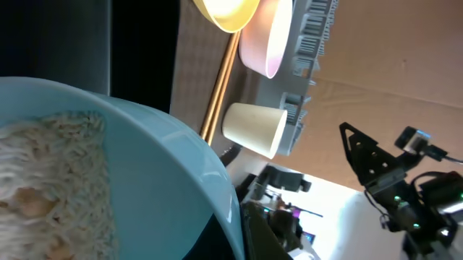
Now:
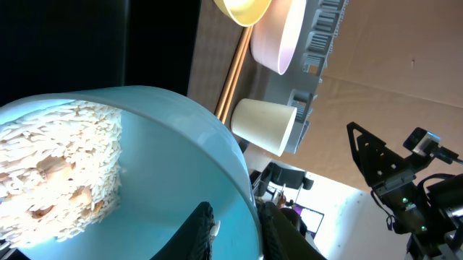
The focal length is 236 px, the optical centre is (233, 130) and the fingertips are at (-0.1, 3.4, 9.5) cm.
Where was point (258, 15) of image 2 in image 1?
[244, 21]
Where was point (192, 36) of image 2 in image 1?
[173, 44]
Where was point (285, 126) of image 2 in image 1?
[275, 128]
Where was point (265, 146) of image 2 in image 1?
[257, 149]
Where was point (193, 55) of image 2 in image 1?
[175, 61]
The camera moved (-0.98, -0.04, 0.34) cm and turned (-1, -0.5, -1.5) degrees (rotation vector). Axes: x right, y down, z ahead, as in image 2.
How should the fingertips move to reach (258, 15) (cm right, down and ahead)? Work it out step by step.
Match in image 1: (244, 21)
Lens distortion: small
Without the rotation = (244, 21) rotated by (1, 0.5, 1.5) degrees = (249, 16)
Disparity in x = 249 - 258 = -9 px, too small to triangulate
Depth by eye: about 26.5 cm
Right of the camera = (x - centre x) * depth / focal length = (258 - 233) * 26.5 / 236 = 2.8 cm
Down from the camera = (y - centre y) * depth / focal length = (15 - 130) * 26.5 / 236 = -12.9 cm
Offset = (right, down, depth) - fingertips = (2.8, -12.9, 26.5) - (-0.1, 3.4, 9.5) = (2.9, -16.3, 17.0) cm
Between the fingers? no
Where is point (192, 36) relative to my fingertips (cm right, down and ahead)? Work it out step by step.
Match in image 1: (173, 44)
Lens distortion: small
Without the rotation = (173, 44) rotated by (1, 0.5, 1.5) degrees = (177, 38)
Disparity in x = 177 - 192 = -15 px
Pixels from centre = 177 - 233 = -56 px
Depth = (focal length * move right - pixels from centre * move ahead) / disparity = (236 * (-0.98) - (-56) * 0.34) / (-15) = (-231.28 - (-19.04)) / (-15) = -212.24 / (-15) = 14.1 cm
Right of the camera = (x - centre x) * depth / focal length = (192 - 233) * 14.1 / 236 = -2.4 cm
Down from the camera = (y - centre y) * depth / focal length = (36 - 130) * 14.1 / 236 = -5.6 cm
Offset = (right, down, depth) - fingertips = (-2.4, -5.6, 14.1) - (-0.1, 3.4, 9.5) = (-2.3, -9.0, 4.6) cm
Between the fingers? no
